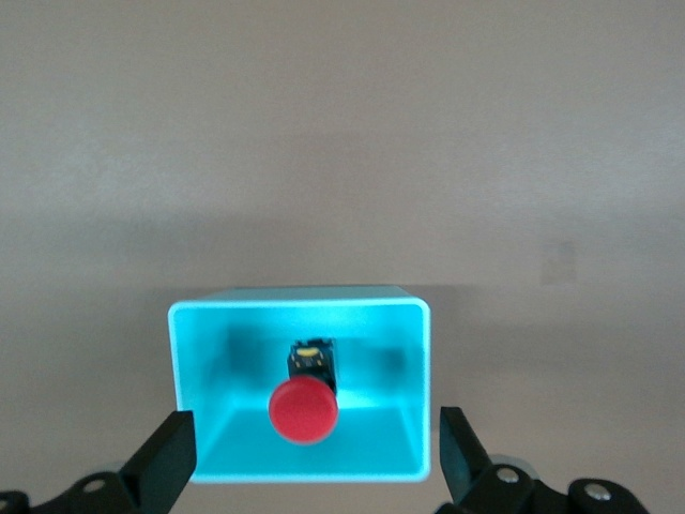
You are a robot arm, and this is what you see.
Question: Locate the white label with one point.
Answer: No white label in view

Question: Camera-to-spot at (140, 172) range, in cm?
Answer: 28.7

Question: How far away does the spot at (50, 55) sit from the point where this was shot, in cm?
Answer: 27.8

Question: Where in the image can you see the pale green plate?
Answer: No pale green plate visible

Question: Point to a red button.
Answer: (303, 407)

